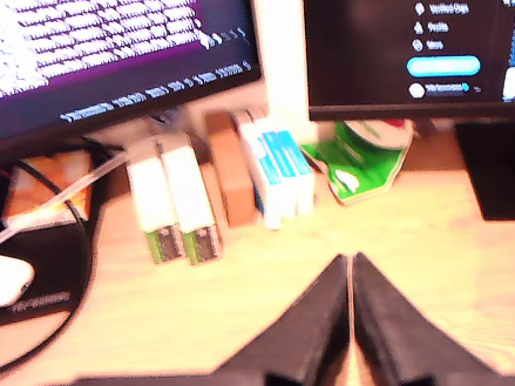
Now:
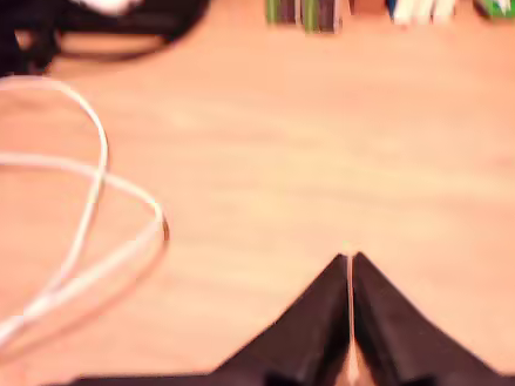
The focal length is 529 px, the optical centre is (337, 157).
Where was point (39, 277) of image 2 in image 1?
out of view
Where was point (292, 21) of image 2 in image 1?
[177, 256]
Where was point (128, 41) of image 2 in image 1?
[28, 331]
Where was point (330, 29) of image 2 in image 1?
[213, 257]
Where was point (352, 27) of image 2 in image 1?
[232, 241]
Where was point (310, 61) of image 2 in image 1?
[202, 299]
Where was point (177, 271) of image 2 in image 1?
out of view
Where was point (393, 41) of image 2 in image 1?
[269, 250]
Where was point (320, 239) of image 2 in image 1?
out of view
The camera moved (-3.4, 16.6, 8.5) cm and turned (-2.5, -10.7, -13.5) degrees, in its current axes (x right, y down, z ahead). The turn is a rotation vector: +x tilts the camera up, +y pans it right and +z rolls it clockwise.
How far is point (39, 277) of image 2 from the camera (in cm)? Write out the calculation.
Same point in image 1: out of view, so can't triangulate
Depth by eye ≈ 26.2 cm
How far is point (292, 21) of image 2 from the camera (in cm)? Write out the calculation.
Same point in image 1: (177, 256)
Lens distortion: small
Without the rotation = (177, 256) rotated by (2.5, 10.7, 13.5) degrees = (265, 202)
Shift in y = 202 - 21 = 181 px
Pixels from centre = 202 - 157 = 45 px
Depth = (focal length × move down - pixels from centre × move ahead) / shift = (529 × 16.6 - 45 × 8.5) / 181 = (8781.4 - 382.5) / 181 = 8398.9 / 181 = 46.4 cm
